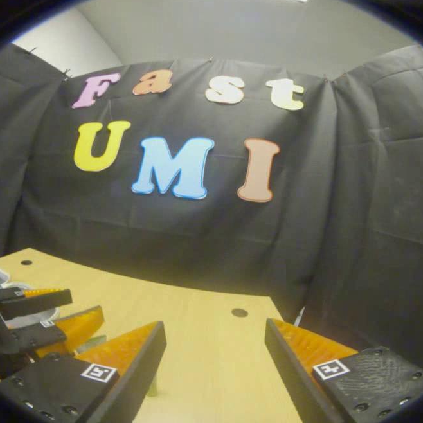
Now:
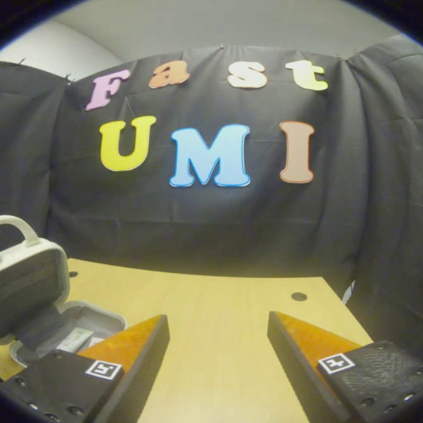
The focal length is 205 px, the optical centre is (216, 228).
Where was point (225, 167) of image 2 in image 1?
[184, 179]
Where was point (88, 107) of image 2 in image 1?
[74, 105]
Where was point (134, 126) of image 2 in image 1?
[110, 129]
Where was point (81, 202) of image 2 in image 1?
[50, 197]
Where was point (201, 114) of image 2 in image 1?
[173, 124]
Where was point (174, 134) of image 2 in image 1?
[144, 141]
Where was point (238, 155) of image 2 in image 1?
[199, 168]
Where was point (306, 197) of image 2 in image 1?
[263, 216]
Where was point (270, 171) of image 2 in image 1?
[228, 187]
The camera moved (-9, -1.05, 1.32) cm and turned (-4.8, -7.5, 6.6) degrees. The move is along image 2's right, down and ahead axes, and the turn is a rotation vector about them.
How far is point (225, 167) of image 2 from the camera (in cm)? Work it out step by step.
Match in image 1: (184, 179)
Lens distortion: too large to triangulate
Estimated depth ≈ 79.2 cm
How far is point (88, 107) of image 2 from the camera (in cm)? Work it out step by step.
Match in image 1: (74, 105)
Lens distortion: too large to triangulate
Estimated depth ≈ 80.3 cm
